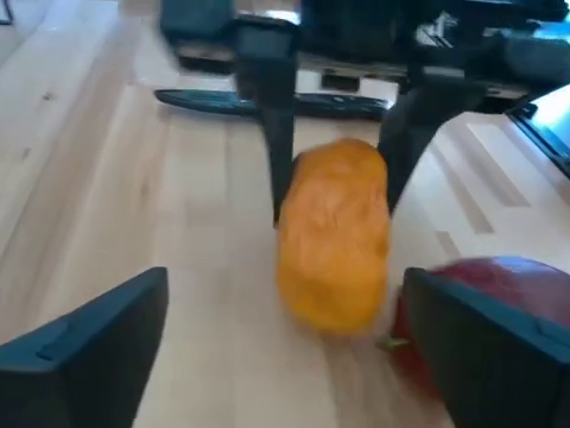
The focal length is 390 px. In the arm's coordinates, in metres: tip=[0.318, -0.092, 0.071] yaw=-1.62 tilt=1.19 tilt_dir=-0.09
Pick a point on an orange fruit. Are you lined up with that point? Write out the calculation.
Orange fruit: at (335, 232)
Where the gripper would land if lowered vertically: (264, 404)
Gap right in the picture ≈ 0.023 m
Gap up in the picture ≈ 0.043 m
Picture right, in the arm's axes = (cos(yaw), sin(yaw)) = (cos(-1.62), sin(-1.62)) = (-0.049, -0.999)
Picture up, in the arm's axes = (-sin(yaw), cos(yaw)) = (0.999, -0.049)
Move = gap right · picture right + gap up · picture up = 0.023 · (-0.049, -0.999) + 0.043 · (0.999, -0.049) = (0.042, -0.025) m
New position = tip + move = (0.318, -0.092) + (0.042, -0.025) = (0.360, -0.117) m
Distance to move = √(0.042² + (-0.025)²) = 0.049 m
Lined up (within 0.02 m)? 0.049 ≥ 0.02, so no
